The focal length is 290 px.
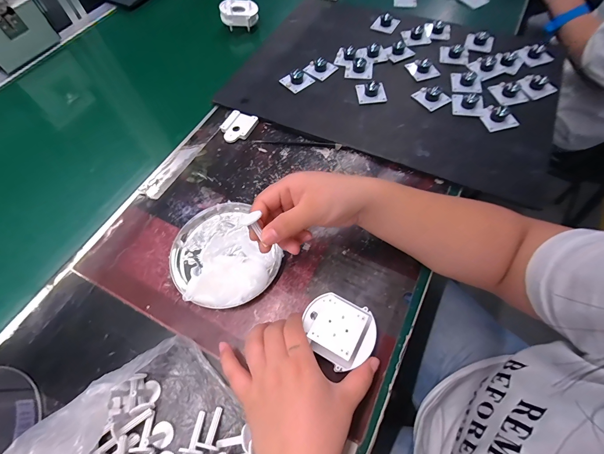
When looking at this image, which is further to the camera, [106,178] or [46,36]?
[106,178]

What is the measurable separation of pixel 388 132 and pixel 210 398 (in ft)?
1.29

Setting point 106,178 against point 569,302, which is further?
point 106,178

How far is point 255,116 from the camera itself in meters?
0.45

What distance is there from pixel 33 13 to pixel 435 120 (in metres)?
0.73

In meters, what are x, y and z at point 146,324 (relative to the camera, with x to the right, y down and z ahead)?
(-0.169, 0.106, 0.318)

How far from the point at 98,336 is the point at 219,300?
13.6 centimetres

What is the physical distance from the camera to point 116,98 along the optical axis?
0.80 metres

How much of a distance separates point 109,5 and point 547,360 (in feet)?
3.17

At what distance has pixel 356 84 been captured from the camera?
1.557 feet

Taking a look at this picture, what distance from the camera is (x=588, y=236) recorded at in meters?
0.25

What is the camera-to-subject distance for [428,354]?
48.8 cm

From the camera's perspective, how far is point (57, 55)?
59.7cm

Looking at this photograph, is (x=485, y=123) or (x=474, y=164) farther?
(x=485, y=123)

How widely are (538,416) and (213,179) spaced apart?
40.7cm

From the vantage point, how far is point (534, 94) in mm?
443

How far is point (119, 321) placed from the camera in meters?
0.32

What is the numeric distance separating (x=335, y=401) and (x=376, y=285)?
13.3 centimetres

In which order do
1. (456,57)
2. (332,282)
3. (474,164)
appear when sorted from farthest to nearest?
(456,57) > (474,164) > (332,282)

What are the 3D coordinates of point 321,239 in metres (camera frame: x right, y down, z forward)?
(0.023, 0.015, 0.359)

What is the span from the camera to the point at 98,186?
2.588ft

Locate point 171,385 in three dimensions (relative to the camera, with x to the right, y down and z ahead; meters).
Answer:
(-0.129, 0.156, 0.289)

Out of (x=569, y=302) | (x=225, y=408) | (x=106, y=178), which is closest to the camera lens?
(x=569, y=302)
